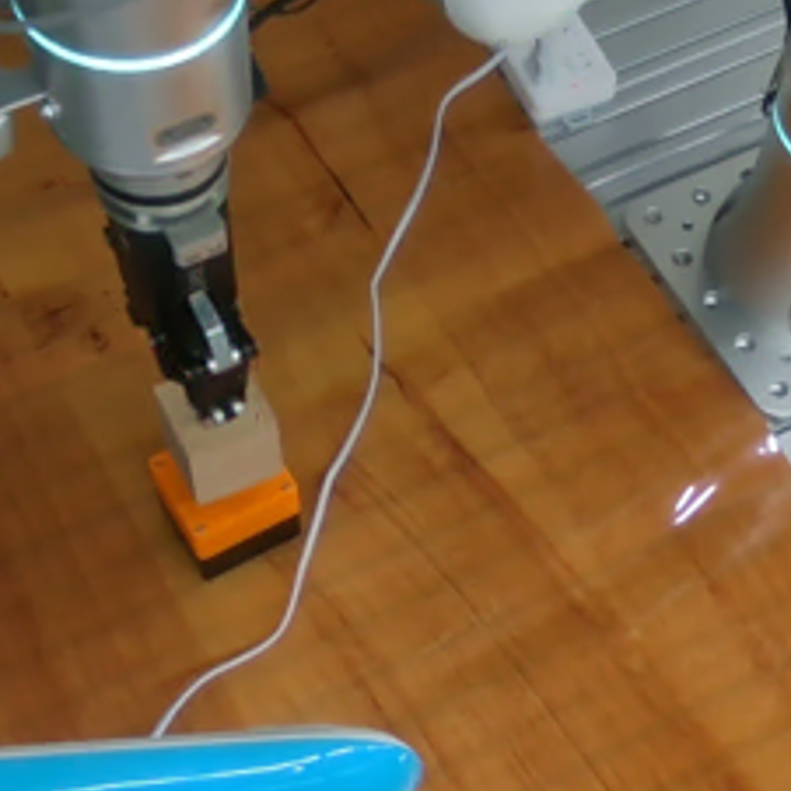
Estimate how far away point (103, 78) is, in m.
0.70
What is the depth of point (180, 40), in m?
0.68
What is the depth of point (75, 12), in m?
0.65
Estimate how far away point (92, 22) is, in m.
0.66
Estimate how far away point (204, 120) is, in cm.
72.6
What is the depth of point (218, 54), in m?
0.70
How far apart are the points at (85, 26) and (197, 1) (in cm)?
4.7
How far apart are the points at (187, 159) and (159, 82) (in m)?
0.05
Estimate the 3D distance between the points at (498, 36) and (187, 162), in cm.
16.7
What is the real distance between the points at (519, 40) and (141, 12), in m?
0.15
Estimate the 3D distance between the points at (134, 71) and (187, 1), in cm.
4.0
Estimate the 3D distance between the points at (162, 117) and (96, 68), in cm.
3.4
